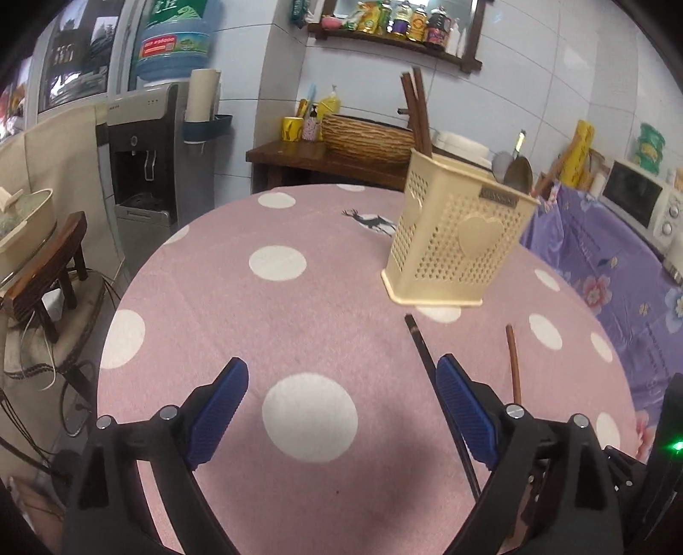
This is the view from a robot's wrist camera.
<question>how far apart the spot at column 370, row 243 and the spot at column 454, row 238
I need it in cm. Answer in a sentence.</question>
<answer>I'd say 16.1 cm.</answer>
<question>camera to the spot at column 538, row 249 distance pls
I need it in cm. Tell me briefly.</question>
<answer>Approximately 73.2 cm.</answer>
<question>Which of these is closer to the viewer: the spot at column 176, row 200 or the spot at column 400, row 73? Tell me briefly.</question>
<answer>Looks like the spot at column 176, row 200.</answer>
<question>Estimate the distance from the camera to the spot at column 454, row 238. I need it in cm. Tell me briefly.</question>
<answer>23.3 cm from the camera.</answer>
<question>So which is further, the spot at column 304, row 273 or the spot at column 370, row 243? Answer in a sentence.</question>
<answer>The farther one is the spot at column 370, row 243.</answer>
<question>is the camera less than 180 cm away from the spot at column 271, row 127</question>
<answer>yes</answer>
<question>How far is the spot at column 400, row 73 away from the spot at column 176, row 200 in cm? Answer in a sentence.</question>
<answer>That's roughly 104.7 cm.</answer>
